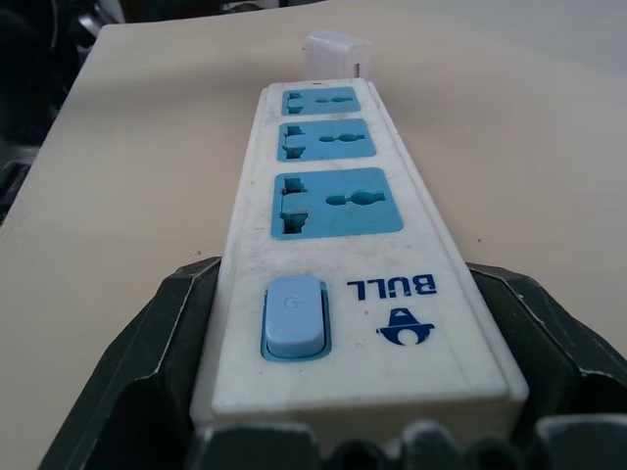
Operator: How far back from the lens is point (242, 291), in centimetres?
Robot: 7.7 cm.
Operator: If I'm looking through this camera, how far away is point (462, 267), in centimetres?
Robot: 7.9 cm.
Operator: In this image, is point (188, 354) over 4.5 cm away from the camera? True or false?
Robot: True.
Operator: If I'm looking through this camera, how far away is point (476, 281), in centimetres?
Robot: 8.2 cm.
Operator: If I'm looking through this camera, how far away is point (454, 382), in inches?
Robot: 2.4 in.
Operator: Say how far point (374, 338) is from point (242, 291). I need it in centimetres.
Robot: 2.7 cm.
